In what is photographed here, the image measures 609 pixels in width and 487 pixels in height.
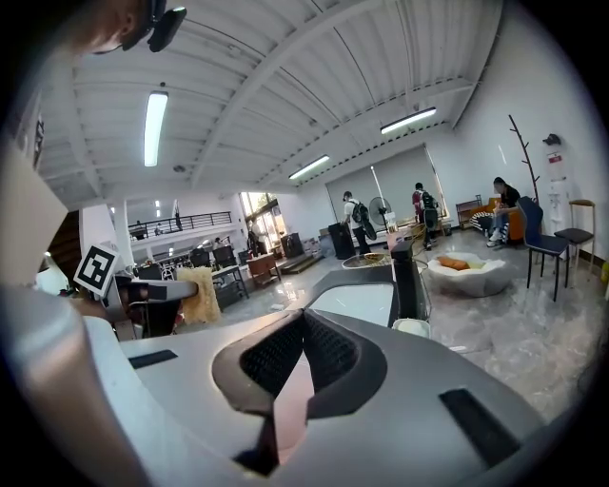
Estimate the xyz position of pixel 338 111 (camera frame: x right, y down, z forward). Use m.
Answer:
(0.598, -2.290, 2.017)

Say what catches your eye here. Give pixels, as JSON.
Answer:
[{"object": "plate", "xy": [290, 404]}]

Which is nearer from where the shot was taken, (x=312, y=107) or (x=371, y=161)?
(x=312, y=107)

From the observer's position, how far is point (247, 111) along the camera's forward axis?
1576mm

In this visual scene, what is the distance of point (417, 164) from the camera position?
10.608ft

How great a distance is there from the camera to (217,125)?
1506mm

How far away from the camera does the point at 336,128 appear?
97.65 inches

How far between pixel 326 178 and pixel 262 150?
2769 mm

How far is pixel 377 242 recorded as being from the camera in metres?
4.162

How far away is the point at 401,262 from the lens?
0.274 m

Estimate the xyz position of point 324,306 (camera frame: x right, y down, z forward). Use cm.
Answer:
(7.5, 25.6, 52.3)

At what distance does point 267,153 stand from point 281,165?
685mm

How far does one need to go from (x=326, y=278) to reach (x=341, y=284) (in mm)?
131

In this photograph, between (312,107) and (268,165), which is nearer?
(312,107)

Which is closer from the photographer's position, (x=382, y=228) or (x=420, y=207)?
(x=420, y=207)

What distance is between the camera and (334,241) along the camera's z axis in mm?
4109

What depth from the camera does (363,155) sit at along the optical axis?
3990mm

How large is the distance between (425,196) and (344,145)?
233.0 centimetres
